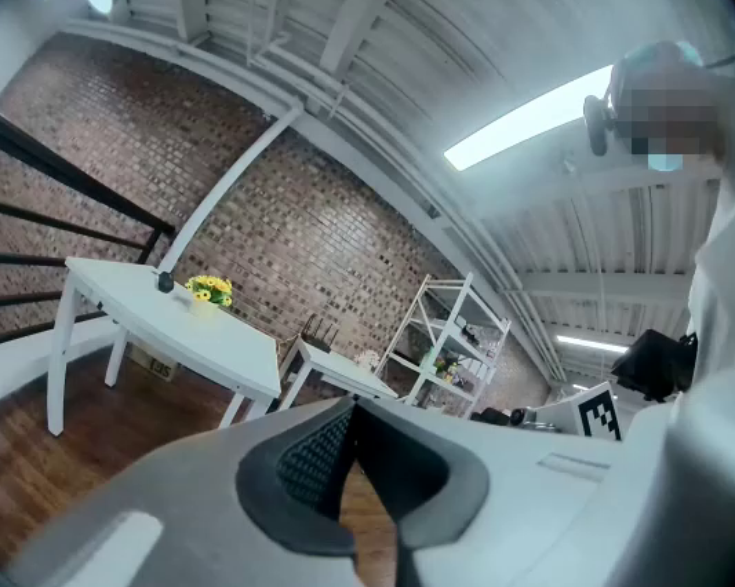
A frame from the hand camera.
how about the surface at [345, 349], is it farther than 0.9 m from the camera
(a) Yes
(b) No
(a)
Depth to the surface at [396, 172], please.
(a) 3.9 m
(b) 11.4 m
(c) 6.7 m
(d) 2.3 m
(d)
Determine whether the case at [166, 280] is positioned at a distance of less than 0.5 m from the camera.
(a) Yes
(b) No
(b)
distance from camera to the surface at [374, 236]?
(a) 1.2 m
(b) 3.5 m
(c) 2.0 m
(c)
